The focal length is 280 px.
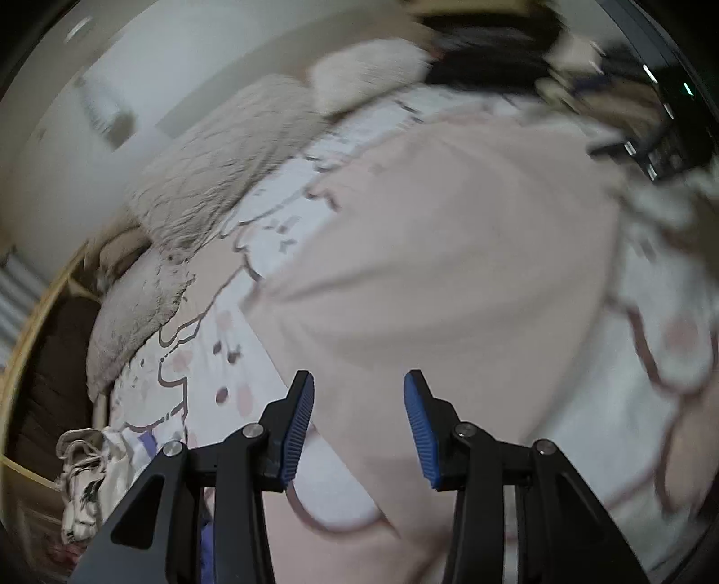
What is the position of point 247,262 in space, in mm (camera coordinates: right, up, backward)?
(-188, 79, -448)

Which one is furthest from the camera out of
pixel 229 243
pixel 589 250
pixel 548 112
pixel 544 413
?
pixel 229 243

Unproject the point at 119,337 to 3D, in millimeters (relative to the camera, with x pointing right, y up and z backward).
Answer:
(-549, -66, -462)

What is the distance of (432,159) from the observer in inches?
13.72

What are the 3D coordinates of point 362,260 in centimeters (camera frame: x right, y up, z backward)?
(0.7, 5.3, -30.3)

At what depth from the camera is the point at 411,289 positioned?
9.81 inches

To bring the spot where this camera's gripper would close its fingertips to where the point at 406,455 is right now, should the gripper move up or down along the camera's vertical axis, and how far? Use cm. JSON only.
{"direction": "down", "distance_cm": 6.7}

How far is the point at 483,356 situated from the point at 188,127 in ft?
4.113

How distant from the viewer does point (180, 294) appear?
20.41 inches

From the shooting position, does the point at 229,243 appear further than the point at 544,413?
Yes

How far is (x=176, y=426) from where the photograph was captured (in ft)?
1.001

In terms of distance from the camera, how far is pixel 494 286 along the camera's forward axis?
20.7 centimetres

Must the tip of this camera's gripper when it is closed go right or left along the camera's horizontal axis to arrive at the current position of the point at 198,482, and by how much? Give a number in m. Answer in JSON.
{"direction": "left", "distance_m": 0.047}

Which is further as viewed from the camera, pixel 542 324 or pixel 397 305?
pixel 397 305

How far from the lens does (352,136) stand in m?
0.540

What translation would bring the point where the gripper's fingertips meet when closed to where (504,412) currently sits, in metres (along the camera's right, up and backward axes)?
(0.098, -0.033, -0.023)

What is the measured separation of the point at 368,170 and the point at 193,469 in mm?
452

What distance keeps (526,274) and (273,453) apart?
0.219 meters

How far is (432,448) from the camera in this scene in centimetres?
7.1

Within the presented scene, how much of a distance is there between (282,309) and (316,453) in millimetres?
184

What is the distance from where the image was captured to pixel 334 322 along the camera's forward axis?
0.276 metres

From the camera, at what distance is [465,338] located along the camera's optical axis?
19.8 cm

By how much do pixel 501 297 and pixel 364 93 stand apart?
712 millimetres

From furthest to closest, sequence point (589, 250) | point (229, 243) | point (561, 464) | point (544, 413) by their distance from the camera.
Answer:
point (229, 243) > point (589, 250) > point (544, 413) > point (561, 464)

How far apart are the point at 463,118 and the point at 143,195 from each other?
0.866 m

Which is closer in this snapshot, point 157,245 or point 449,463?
point 449,463

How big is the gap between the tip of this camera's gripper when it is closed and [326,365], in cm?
12.6
